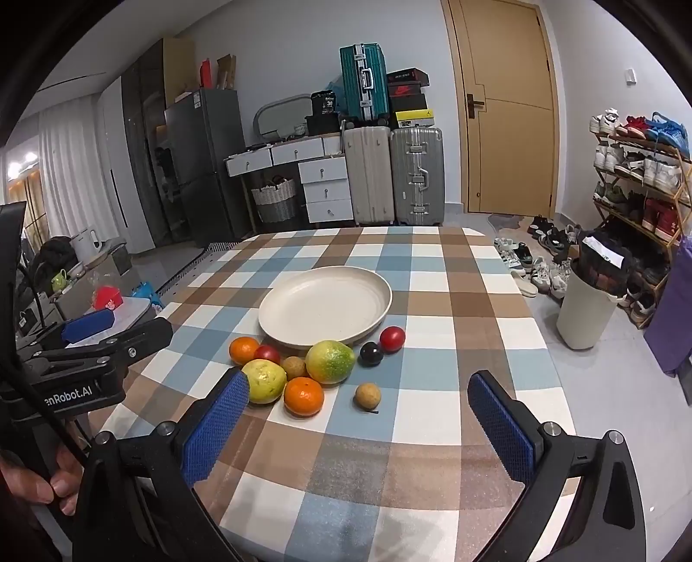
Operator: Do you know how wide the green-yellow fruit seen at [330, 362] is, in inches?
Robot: I'd put it at 1.9 in.
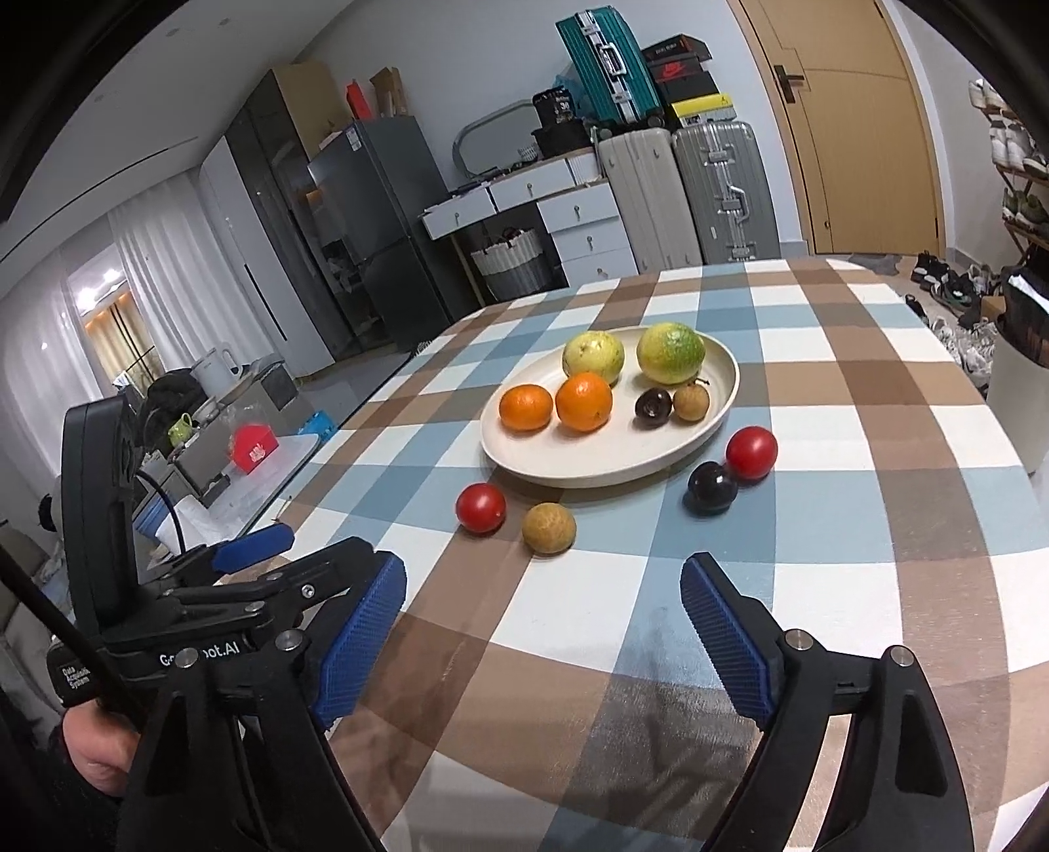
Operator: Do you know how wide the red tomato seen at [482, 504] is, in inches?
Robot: I'd put it at 1.2 in.
